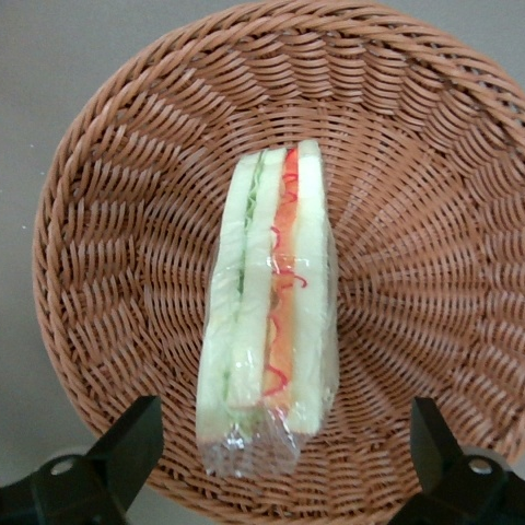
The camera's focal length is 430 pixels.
> What's the along-axis gap between the gripper tips and the round reddish-brown wicker basket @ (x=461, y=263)?
approximately 9.8 centimetres
> Which way in the onboard image, up or down, gets the tool pointing at the round reddish-brown wicker basket?
up
